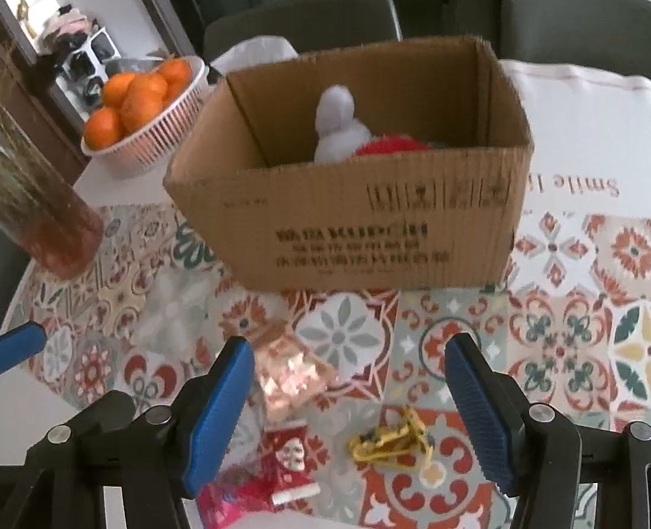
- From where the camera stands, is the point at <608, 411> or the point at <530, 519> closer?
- the point at <530, 519>
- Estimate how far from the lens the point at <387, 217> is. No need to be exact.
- about 224 millimeters
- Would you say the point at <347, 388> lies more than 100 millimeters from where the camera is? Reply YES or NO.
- YES
